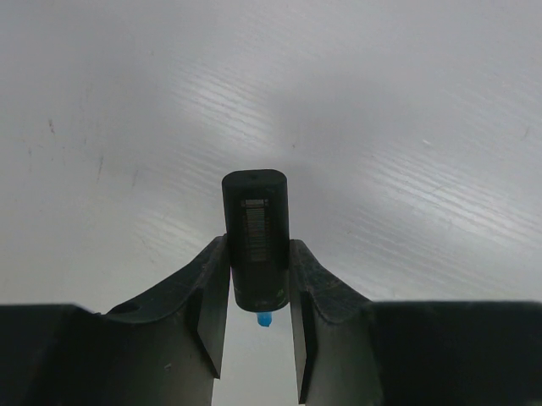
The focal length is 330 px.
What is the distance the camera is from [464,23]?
16.6cm

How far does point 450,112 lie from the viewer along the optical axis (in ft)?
0.58

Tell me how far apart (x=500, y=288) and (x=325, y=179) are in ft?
0.41

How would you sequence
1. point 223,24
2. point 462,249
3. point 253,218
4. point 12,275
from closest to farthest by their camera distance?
point 253,218
point 223,24
point 462,249
point 12,275

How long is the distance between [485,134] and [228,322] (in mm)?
186

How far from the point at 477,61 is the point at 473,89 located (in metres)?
0.01

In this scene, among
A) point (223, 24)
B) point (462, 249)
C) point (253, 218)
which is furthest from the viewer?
point (462, 249)

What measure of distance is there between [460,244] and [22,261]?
0.27 m

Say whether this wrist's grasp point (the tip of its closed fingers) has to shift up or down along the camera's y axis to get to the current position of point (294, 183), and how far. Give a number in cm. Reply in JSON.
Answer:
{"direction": "up", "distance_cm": 3.0}

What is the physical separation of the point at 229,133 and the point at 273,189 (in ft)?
0.23

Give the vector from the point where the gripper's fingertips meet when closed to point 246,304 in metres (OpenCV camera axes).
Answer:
(-0.006, 0.028, 0.001)

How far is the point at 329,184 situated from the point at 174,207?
0.299 ft

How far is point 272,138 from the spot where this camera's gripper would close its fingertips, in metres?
0.07

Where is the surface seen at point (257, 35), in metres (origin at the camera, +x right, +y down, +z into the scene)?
(-0.009, -0.090, 0.172)

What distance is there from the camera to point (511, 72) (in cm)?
17.0

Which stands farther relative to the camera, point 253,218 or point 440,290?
point 440,290

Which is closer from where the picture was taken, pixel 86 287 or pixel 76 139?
pixel 76 139

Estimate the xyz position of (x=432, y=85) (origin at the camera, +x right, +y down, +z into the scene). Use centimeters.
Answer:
(8.4, -6.4, 17.3)

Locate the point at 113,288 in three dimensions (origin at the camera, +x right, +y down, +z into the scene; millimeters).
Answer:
(-102, 51, 210)

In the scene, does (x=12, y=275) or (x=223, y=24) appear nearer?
(x=223, y=24)

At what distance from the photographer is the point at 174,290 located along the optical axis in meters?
0.09

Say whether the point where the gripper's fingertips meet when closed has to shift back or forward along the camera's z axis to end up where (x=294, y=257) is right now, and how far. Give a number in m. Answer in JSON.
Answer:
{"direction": "back", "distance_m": 0.032}

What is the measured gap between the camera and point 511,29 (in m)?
0.17

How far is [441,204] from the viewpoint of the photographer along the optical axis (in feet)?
0.61

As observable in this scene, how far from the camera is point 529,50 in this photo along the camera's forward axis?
0.17m

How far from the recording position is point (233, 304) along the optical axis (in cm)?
20.8

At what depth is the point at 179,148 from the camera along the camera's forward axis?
187 mm
